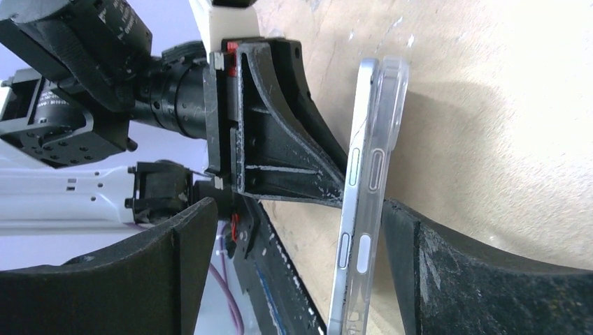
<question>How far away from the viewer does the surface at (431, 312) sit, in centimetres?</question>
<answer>Approximately 9.2 centimetres.</answer>
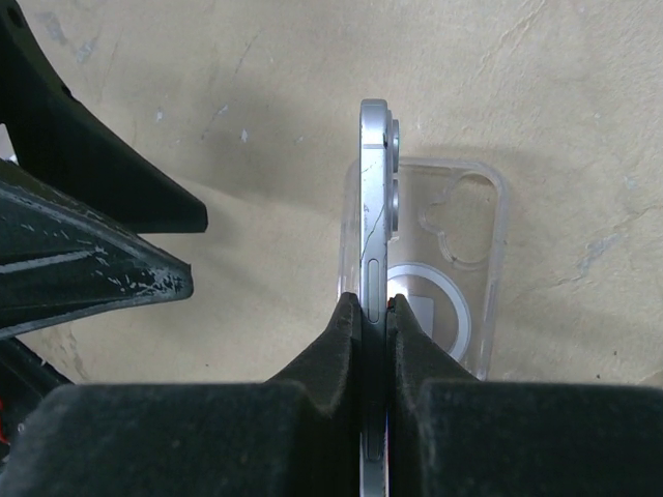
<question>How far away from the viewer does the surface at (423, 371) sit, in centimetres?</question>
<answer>Approximately 8.1 centimetres.</answer>
